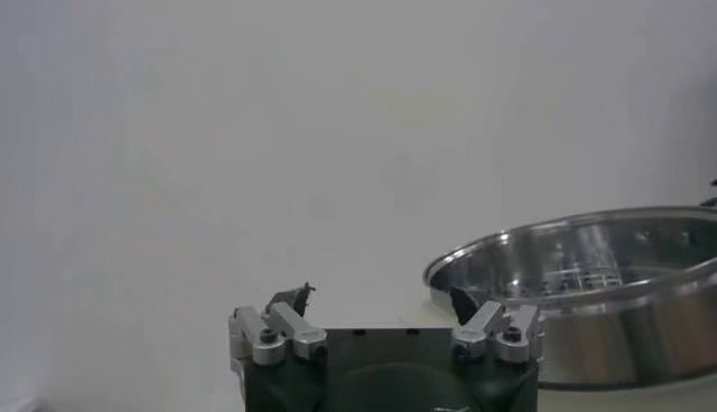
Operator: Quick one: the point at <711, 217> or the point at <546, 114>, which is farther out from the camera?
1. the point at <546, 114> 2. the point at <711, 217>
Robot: 1
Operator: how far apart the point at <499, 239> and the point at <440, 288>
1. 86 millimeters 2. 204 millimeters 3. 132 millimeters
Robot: 3
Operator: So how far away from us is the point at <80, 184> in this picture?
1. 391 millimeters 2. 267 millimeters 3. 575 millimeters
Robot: 3
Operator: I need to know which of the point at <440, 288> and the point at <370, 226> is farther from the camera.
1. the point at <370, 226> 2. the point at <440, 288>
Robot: 1
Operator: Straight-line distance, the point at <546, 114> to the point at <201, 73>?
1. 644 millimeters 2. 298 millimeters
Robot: 1
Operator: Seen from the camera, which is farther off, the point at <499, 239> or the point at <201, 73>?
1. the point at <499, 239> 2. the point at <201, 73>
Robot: 2
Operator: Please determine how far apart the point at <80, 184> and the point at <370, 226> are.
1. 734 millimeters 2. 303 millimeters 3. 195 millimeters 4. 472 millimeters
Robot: 4
